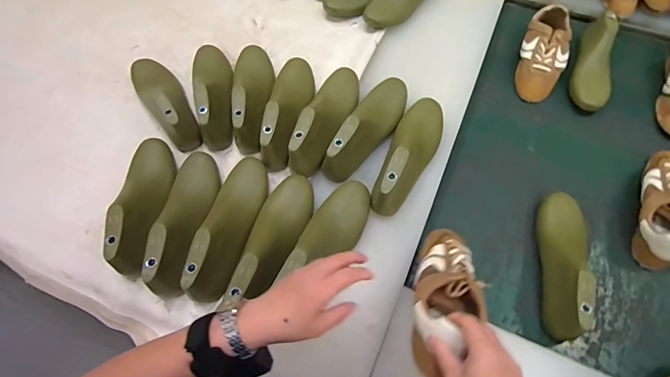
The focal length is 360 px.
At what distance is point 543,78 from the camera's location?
0.807 m

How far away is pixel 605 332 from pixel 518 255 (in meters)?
0.179

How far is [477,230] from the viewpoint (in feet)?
2.232

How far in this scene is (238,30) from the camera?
2.816 ft

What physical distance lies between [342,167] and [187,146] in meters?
0.309

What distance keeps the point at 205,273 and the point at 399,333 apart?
31.3 cm

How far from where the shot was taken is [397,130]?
2.272 feet

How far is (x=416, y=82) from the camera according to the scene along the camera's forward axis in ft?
2.516

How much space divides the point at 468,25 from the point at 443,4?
8.9 centimetres

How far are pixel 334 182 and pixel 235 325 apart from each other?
37.4 centimetres

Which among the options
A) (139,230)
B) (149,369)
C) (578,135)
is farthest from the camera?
(578,135)

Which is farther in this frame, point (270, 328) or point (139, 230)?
point (139, 230)

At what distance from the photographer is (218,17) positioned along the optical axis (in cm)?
87.2

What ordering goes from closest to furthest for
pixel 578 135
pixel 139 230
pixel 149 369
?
pixel 149 369, pixel 139 230, pixel 578 135

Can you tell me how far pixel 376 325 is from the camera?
0.564 metres

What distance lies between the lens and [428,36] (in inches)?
32.70

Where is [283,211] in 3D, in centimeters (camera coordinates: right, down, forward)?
(-8.9, 3.9, 61.7)

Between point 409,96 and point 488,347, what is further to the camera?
point 409,96

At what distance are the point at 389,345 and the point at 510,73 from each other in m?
0.672

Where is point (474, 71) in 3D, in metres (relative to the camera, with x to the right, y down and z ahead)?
(0.311, -0.263, 0.799)

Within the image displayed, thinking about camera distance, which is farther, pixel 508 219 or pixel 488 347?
pixel 508 219

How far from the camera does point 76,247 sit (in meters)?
0.616

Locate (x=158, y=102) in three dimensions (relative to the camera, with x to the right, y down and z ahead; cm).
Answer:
(-32.3, -15.7, 65.3)
